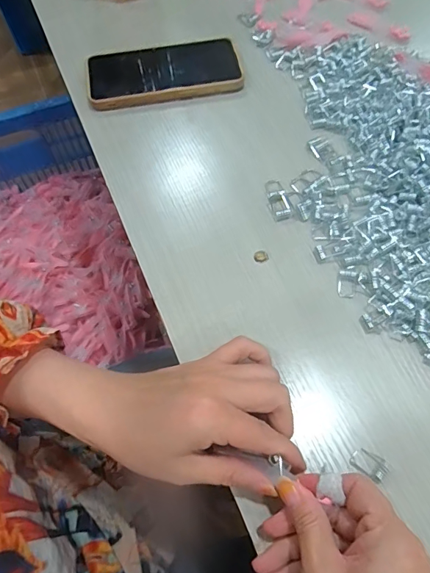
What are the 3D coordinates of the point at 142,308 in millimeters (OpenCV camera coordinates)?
(-123, 40, 731)

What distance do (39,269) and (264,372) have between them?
0.577 m

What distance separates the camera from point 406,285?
1.080 feet

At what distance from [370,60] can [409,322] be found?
29.7 centimetres

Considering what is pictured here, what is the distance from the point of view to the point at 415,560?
193 mm

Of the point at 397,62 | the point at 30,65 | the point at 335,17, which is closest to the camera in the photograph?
the point at 397,62

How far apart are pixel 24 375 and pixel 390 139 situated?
0.365 m

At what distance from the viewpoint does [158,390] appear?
0.262 metres

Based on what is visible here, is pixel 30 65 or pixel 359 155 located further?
pixel 30 65

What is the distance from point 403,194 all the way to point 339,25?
245 mm

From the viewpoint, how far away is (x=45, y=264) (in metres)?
0.753

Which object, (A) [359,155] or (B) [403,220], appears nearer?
(B) [403,220]

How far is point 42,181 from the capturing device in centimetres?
106.6

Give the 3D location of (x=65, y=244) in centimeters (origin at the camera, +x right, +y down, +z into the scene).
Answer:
(-26.1, -7.1, 76.1)

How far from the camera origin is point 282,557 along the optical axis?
23.7cm

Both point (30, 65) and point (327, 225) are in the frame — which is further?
point (30, 65)

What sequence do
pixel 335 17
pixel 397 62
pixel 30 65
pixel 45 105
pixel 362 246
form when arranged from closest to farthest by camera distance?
pixel 362 246 → pixel 397 62 → pixel 335 17 → pixel 45 105 → pixel 30 65

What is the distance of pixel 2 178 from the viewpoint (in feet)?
3.401

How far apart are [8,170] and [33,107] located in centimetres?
16.5

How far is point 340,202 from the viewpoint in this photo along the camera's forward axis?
0.376 m

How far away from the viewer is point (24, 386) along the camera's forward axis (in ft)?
0.925

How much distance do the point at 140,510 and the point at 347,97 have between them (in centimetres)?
46.2

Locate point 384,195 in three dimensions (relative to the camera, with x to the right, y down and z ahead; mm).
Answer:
(148, -79, 373)
